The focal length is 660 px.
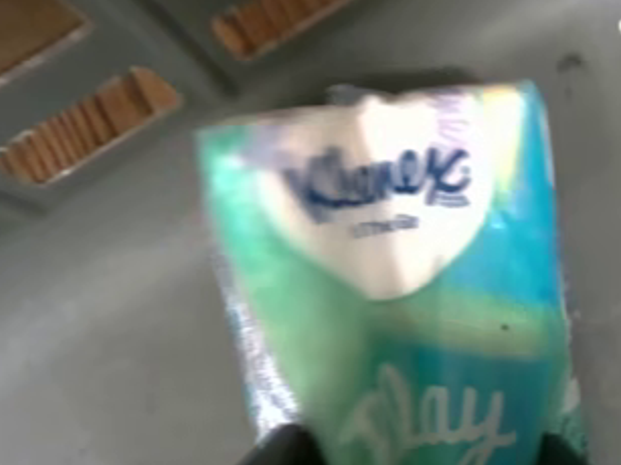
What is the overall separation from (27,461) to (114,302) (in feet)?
0.106

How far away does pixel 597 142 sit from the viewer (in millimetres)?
109

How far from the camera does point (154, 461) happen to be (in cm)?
12.1

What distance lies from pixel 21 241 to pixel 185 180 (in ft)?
0.090

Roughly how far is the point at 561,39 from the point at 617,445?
0.235ft

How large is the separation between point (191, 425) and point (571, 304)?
0.070 metres

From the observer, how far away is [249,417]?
0.118 meters

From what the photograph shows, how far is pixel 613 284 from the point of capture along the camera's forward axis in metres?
0.106

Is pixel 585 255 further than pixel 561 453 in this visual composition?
Yes

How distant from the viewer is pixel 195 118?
0.361 ft

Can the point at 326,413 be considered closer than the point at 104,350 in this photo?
Yes

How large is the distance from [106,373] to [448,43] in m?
0.084

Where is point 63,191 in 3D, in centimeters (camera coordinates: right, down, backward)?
(-3.8, -0.7, -11.1)

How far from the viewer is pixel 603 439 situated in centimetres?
10.4

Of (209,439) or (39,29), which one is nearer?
(39,29)

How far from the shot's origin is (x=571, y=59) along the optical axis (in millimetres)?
111

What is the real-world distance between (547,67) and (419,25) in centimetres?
2.4

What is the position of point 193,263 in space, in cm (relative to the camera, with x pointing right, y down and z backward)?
(-2.0, 0.6, -12.2)

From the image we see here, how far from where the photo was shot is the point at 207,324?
121 millimetres

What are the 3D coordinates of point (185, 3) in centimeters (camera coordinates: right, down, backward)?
(-1.5, -2.9, -8.6)

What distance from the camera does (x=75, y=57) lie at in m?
0.086
